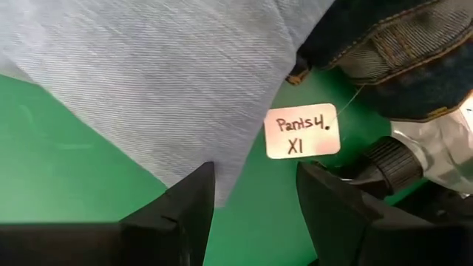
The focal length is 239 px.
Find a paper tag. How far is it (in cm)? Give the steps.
Position in the image: (302, 130)
Endpoints: (265, 136), (338, 127)
Size in the image = sqrt((338 - 265)^2 + (136 - 127)^2) = 74 px
Physical size ≈ 5.2 cm
Distance = focal length * physical size / size in the image = 239 * 5.2 / 74 = 16.8 cm
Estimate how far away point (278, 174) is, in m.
0.17
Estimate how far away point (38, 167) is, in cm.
15.2
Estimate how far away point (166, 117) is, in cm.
11.4
